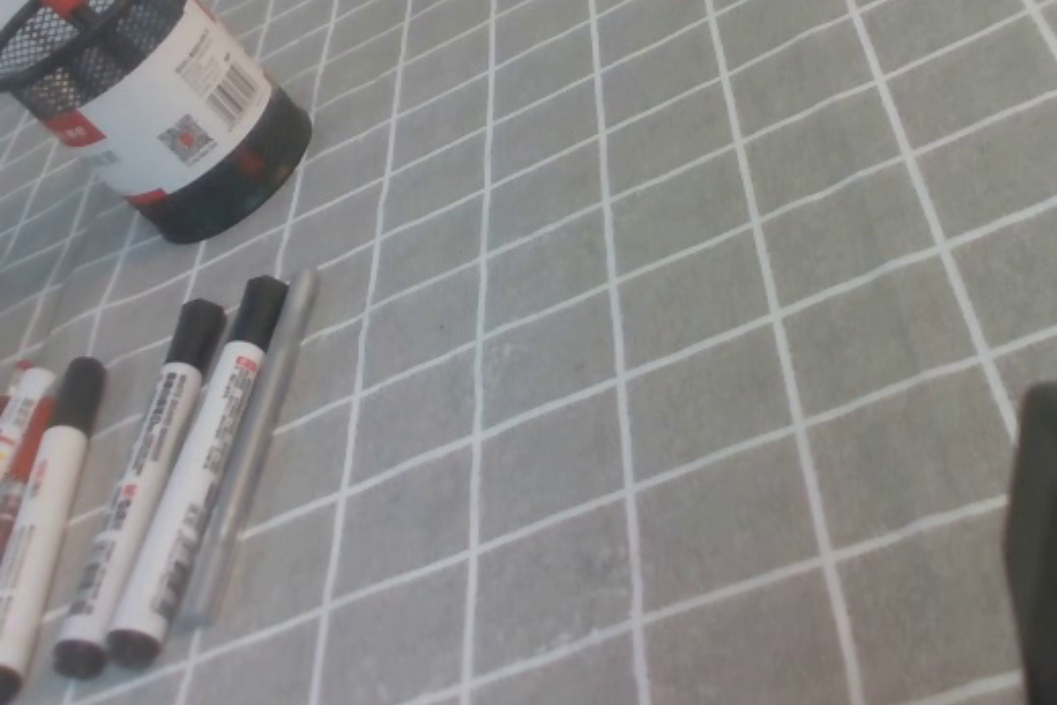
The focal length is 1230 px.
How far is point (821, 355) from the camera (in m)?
0.32
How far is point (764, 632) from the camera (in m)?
0.28
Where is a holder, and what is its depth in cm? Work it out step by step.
Location: (153, 98)
Endpoints: (55, 138), (208, 10)
Apparent span = sqrt((208 - 55)^2 + (138 - 10)^2) = 199 px
Physical span: about 8.0 cm
Distance from the camera = focal length * physical span / apparent span = 1230 * 8.0 / 199 = 49.4 cm
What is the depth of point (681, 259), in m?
0.37
